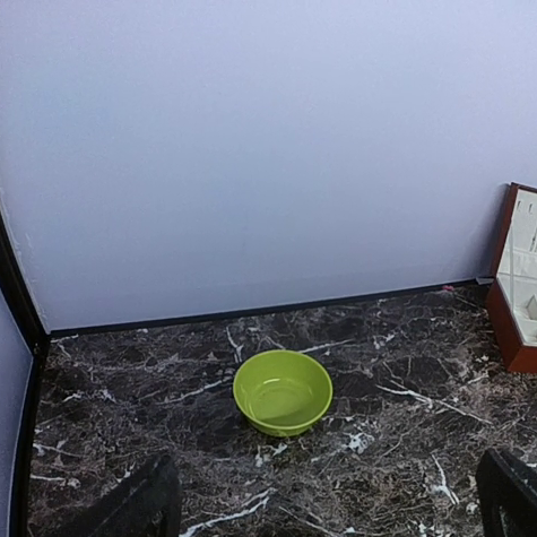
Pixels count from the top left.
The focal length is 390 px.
Q1. camera to the lime-green bowl at (282, 387) distance pls
A1. 46.9 cm

Q2. Would you say the lime-green bowl at (282, 387) is left or right of the gripper?
A2. Left

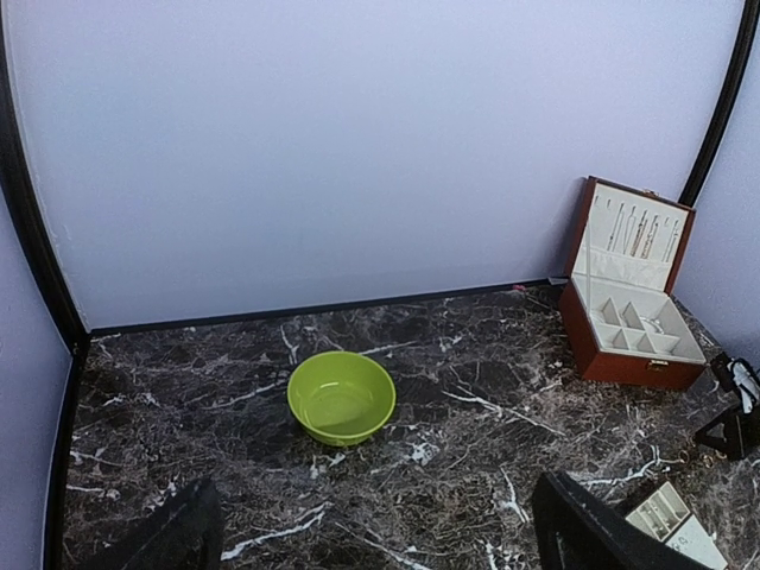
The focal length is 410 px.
Q3. camera to the lime-green bowl at (341, 392) distance pls
A3. 45.9 cm

Q4. Would you say the lime-green bowl at (341, 392) is left or right of the gripper?
A4. Left

